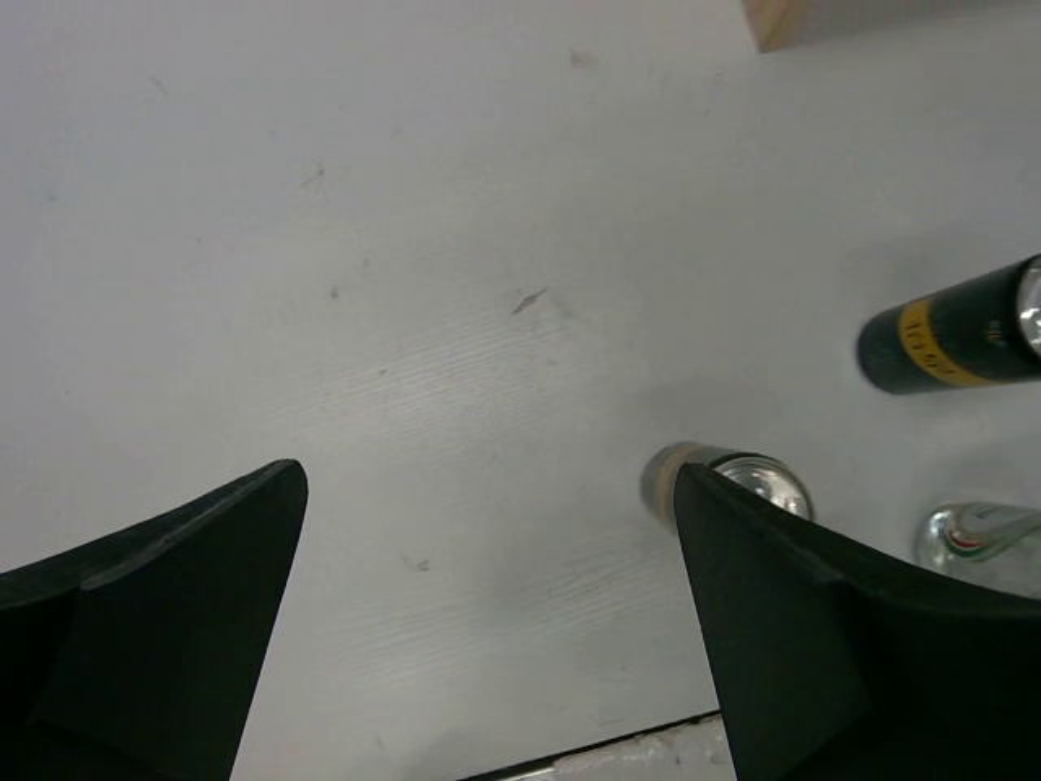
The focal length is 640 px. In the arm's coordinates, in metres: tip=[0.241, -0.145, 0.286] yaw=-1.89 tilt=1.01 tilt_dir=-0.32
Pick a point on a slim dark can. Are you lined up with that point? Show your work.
Slim dark can: pixel (970, 334)
Spot straight below the gripper: (506, 478)
Error right in the image ~ 0.220 m
Error up in the image ~ 0.067 m
Image right, in the arm's axes = (cos(yaw), sin(yaw)) = (cos(-1.89), sin(-1.89)) = (-0.314, -0.949)
Image up, in the arm's axes = (-sin(yaw), cos(yaw)) = (0.949, -0.314)
Move = error right * image right + error up * image up = 0.220 * (-0.314, -0.949) + 0.067 * (0.949, -0.314) = (-0.005, -0.230) m
Target = tip + move = (0.241, -0.145) + (-0.005, -0.230) = (0.236, -0.375) m
Distance to move = sqrt((-0.005)**2 + (-0.230)**2) = 0.230 m
Lined up (within 0.02 m)? 0.230 >= 0.02, so no
